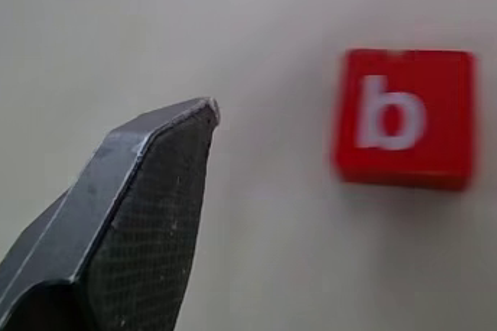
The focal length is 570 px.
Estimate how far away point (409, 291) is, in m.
0.109
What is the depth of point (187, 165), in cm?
8.7
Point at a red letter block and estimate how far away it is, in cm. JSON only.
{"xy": [406, 106], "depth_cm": 12.0}
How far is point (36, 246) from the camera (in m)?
0.060
